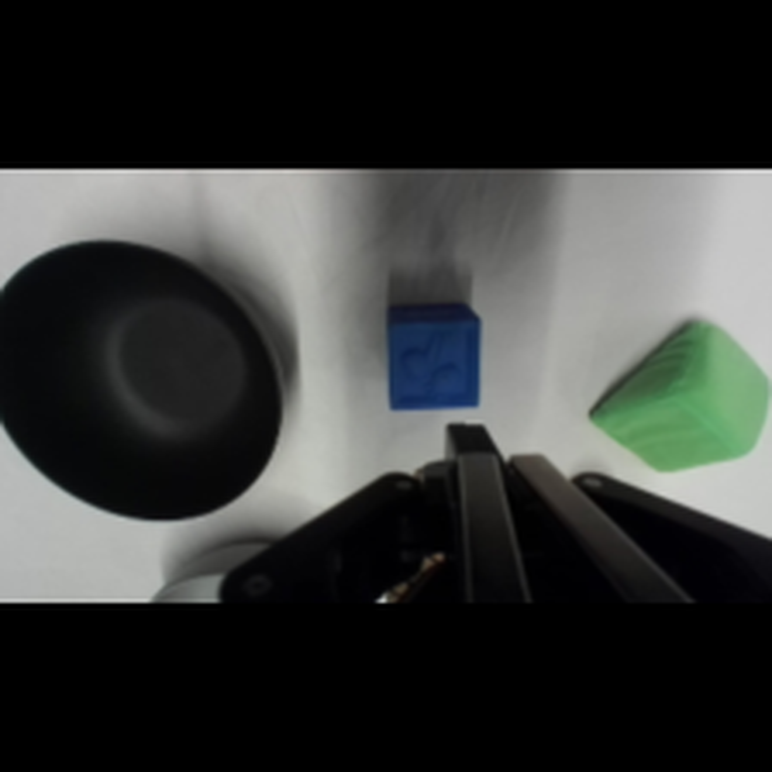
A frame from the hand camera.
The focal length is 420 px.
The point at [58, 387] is 28 mm above the work surface.
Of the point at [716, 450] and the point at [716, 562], the point at [716, 562] is higher.
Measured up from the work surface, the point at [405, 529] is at 202 mm.
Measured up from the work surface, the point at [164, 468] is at 26 mm.
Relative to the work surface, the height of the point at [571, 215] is 0 mm.
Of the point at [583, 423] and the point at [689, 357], the point at [689, 357] is higher.
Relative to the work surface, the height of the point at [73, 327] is 16 mm.
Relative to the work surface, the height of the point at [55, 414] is 36 mm.
